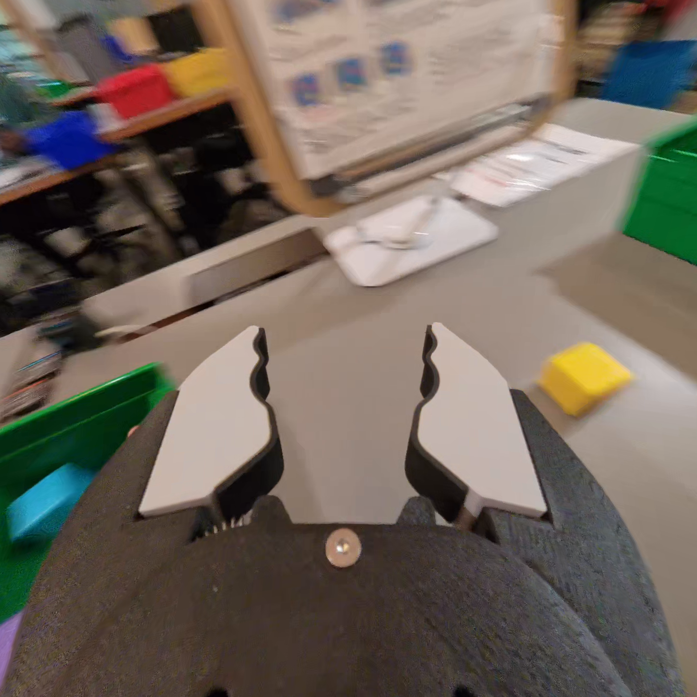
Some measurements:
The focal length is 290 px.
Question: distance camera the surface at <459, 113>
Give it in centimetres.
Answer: About 29.5 cm from the camera.

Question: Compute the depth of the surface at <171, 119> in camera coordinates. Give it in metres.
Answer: It's roughly 1.196 m from the lens.

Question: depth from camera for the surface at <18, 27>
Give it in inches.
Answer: Somewhere near 144.0 in.

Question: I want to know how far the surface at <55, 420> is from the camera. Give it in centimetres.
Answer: The surface at <55, 420> sits about 25.7 cm away.

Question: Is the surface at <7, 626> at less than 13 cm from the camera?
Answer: no

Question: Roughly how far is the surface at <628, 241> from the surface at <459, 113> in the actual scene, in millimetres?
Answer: That's roughly 278 mm.

